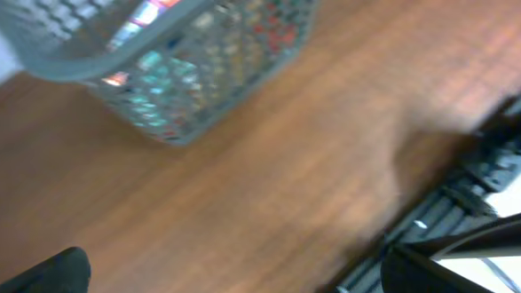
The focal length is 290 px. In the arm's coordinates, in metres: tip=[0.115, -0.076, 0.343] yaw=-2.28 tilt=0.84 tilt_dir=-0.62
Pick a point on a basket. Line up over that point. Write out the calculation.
Basket: at (172, 71)
Where the gripper would land: (263, 274)
Gap right in the image ~ -0.096 m
Gap up in the image ~ 0.213 m
Image right, in the arm's axes = (cos(yaw), sin(yaw)) = (cos(-2.28), sin(-2.28)) = (-0.651, -0.759)
Image up, in the arm's axes = (-sin(yaw), cos(yaw)) = (0.759, -0.651)
Move = gap right * image right + gap up * image up = -0.096 * (-0.651, -0.759) + 0.213 * (0.759, -0.651) = (0.224, -0.066) m
New position = tip + move = (0.115, -0.076) + (0.224, -0.066) = (0.339, -0.142) m
Length of the move = sqrt(0.224**2 + (-0.066)**2) = 0.234 m
Lined up before the move (within 0.02 m)? 0.234 >= 0.02, so no
